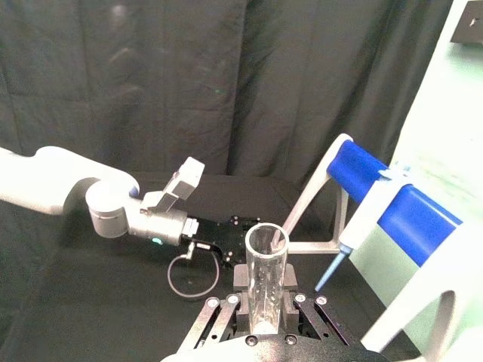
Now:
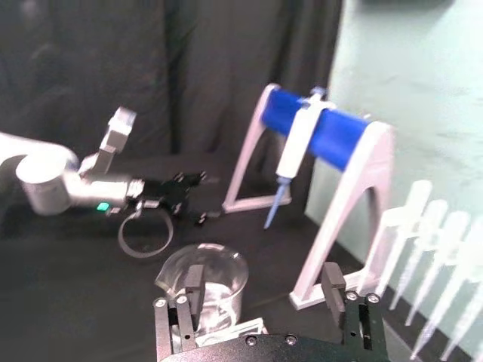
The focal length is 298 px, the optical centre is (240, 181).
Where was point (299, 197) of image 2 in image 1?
hidden
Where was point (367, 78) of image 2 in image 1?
[448, 129]
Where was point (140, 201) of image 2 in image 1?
[193, 242]
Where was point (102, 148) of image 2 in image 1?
[167, 192]
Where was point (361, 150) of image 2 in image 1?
[445, 251]
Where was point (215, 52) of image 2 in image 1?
[287, 80]
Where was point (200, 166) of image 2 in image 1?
[253, 194]
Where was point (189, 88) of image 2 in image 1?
[254, 113]
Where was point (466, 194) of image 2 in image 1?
out of view
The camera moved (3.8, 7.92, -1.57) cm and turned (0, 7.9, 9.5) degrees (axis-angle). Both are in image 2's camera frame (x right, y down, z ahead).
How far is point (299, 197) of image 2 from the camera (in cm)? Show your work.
Match in image 1: hidden, so can't triangulate
Depth by eye ≈ 105.7 cm
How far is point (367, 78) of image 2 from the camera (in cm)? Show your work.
Match in image 1: (448, 129)
Lens distortion: small
With the camera's turn undone = (448, 129) rotated by (0, -7.9, -9.5) degrees = (382, 105)
Disparity in y = 105 - 78 = 27 px
Pixels from centre = 105 - 181 = -76 px
Depth = (focal length × move down - pixels from centre × move ahead) / disparity = (298 × 7.92 - (-76) × (-1.57)) / 27 = (2360.16 - 119.32) / 27 = 2240.84 / 27 = 83.0 cm
